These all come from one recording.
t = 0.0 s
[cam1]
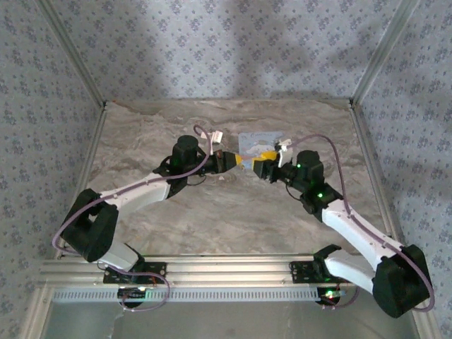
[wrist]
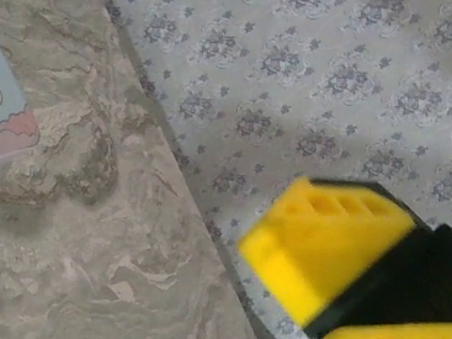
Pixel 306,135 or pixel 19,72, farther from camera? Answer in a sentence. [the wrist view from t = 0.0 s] For pixel 306,135 versus pixel 19,72, the deeper object is pixel 306,135.
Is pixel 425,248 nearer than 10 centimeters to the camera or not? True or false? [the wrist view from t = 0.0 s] false
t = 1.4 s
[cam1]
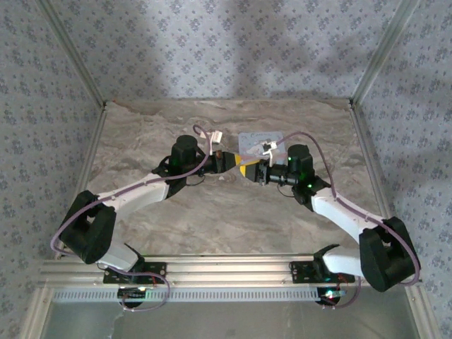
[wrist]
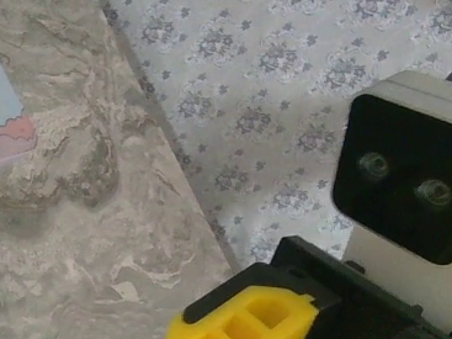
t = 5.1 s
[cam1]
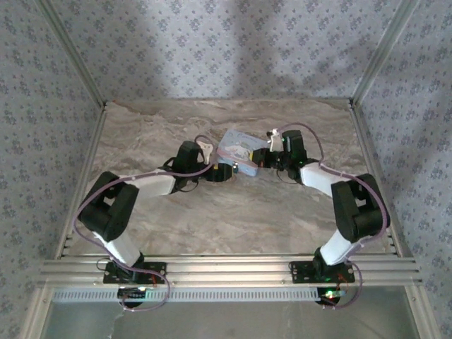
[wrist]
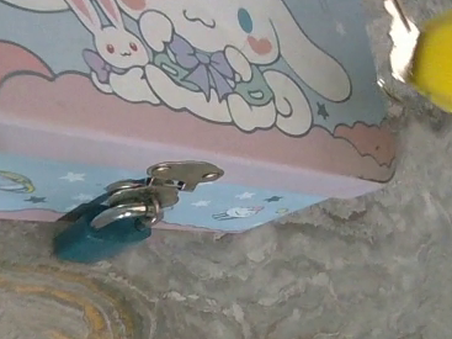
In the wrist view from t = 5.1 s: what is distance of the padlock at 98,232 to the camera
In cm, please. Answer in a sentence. From the lens, the padlock at 98,232 is about 14.5 centimeters away.
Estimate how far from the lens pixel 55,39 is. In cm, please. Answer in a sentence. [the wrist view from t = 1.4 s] The estimated depth of pixel 55,39 from the camera is 50.6 centimeters.
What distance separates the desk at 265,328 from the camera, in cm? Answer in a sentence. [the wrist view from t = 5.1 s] The desk at 265,328 appears at a camera distance of 21.0 centimeters.
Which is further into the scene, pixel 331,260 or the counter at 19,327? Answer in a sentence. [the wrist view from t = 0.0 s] Of the pair pixel 331,260 and the counter at 19,327, the one farther out is the counter at 19,327.
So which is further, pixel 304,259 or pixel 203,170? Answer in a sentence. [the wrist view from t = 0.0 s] Given pixel 304,259 and pixel 203,170, the farther one from the lens is pixel 203,170.
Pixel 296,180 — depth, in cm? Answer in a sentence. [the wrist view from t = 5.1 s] The z-distance from the camera to pixel 296,180 is 15.1 centimeters.
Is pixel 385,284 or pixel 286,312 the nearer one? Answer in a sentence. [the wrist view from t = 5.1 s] Pixel 385,284 and pixel 286,312 differ in depth, and the closer of them is pixel 286,312.
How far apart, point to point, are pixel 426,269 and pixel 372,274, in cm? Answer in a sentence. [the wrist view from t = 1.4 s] The Euclidean distance from pixel 426,269 to pixel 372,274 measures 1.9 centimeters.
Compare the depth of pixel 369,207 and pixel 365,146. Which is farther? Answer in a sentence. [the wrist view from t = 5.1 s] From the camera's viewpoint, the farther of pixel 369,207 and pixel 365,146 is pixel 369,207.
